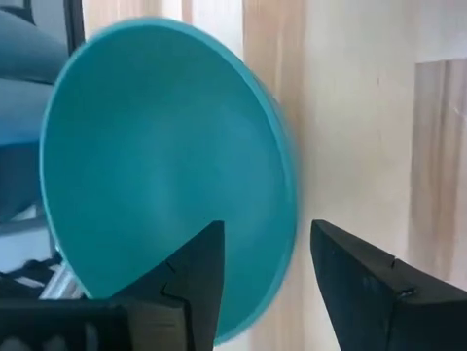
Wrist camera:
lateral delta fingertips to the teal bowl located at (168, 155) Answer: Left by 5.6 cm.
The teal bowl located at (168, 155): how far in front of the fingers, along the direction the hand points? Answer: 10.5 cm.
